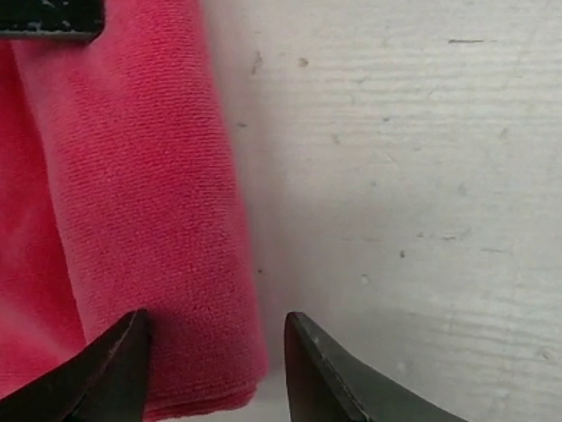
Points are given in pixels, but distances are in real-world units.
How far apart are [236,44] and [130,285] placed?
0.283 ft

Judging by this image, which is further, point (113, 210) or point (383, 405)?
point (113, 210)

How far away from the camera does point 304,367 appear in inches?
4.59

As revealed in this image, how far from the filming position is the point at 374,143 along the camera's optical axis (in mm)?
185

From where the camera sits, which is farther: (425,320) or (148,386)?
(425,320)

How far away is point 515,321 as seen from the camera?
0.18m

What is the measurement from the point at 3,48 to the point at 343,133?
0.12 metres

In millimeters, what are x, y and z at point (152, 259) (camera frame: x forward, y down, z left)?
(154, 13, 36)

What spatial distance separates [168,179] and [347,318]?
76 millimetres

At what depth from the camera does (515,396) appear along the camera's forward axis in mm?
184

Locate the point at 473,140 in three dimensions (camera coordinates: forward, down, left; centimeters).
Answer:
(18.1, -2.1, -5.8)

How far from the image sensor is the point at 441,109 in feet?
0.60

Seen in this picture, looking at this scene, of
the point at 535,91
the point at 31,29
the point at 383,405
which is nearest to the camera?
the point at 383,405

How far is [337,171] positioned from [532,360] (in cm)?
8.5

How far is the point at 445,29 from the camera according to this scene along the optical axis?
7.10 inches

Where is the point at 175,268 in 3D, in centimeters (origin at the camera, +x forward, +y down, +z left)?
(15.4, 1.6, 2.9)

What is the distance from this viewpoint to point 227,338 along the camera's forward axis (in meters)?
0.15

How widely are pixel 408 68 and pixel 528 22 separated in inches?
1.39

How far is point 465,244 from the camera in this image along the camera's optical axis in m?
0.18

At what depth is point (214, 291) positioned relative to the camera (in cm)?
15.5

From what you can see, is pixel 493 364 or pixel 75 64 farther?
pixel 493 364

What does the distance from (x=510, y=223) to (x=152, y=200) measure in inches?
4.27

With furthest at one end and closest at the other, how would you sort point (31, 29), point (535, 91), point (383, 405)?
point (535, 91)
point (31, 29)
point (383, 405)
